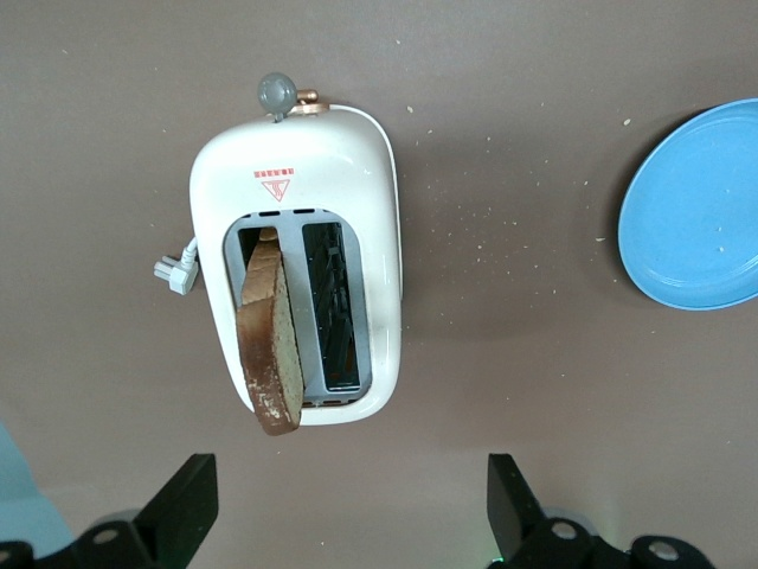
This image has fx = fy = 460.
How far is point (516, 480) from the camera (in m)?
0.129
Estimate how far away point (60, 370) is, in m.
0.528
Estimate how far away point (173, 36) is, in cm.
38.8
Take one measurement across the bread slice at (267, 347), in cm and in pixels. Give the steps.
Real span ≈ 11.0 cm
Edge pixels: (252, 257), (282, 433)
Span in pixels = √((282 − 252)² + (433 − 257)²) = 179 px
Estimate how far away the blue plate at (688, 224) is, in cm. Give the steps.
Real span ≈ 18.4 cm
Edge pixels: (688, 121), (688, 308)
Span in pixels = 308 − 121 = 187 px
Distance from the camera = focal length × real span / span in pixels = 460 × 18.4 / 187 = 45.3 cm
